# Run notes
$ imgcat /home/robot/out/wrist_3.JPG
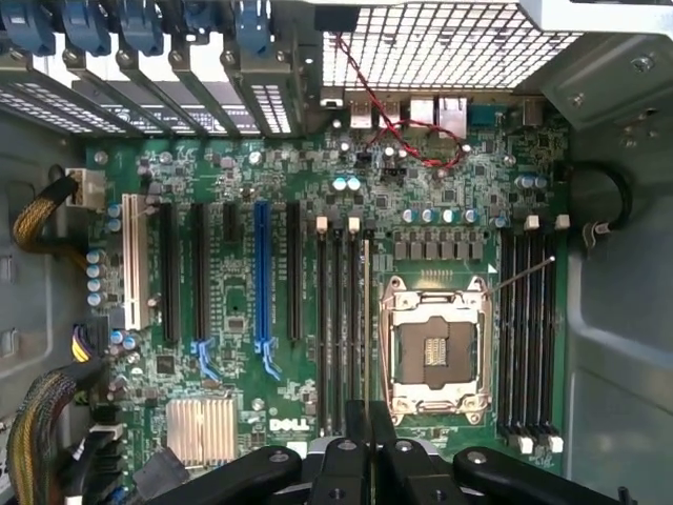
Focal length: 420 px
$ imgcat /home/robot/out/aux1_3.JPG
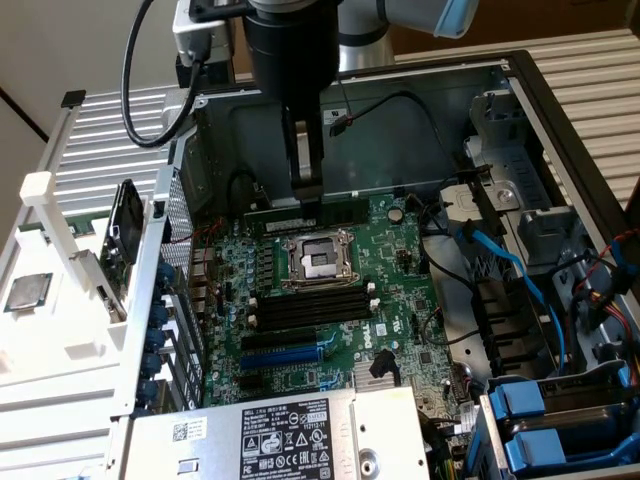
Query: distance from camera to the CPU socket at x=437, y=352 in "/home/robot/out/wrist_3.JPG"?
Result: Approx. 282 mm.
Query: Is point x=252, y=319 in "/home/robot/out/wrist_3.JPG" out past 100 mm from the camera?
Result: Yes.
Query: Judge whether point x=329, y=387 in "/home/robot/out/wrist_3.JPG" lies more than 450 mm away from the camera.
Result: No.
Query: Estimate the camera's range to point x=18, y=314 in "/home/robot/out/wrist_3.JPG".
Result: Approx. 220 mm.
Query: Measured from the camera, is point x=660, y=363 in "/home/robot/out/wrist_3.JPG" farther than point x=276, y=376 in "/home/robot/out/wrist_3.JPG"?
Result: No.
